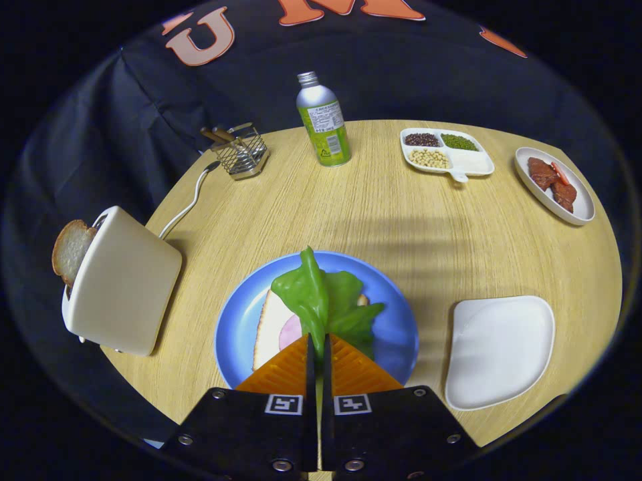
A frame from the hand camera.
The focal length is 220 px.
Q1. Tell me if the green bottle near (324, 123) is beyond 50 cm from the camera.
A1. Nope

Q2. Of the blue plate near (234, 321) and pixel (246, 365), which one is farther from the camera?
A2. The blue plate near (234, 321)

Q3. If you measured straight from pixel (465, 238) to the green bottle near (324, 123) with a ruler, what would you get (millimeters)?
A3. 268 mm

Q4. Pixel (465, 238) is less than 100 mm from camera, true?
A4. Nope

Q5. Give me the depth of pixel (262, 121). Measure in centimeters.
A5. 66.7 cm

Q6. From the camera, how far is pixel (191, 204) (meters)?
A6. 0.435 m

